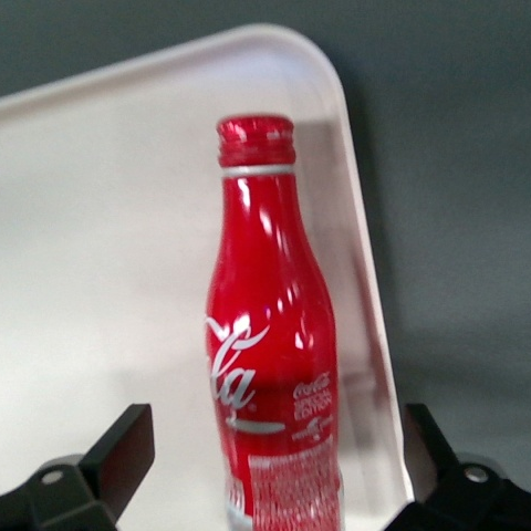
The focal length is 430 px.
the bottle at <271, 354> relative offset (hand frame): Left 0.0in, up 0.8in and forward 0.2in
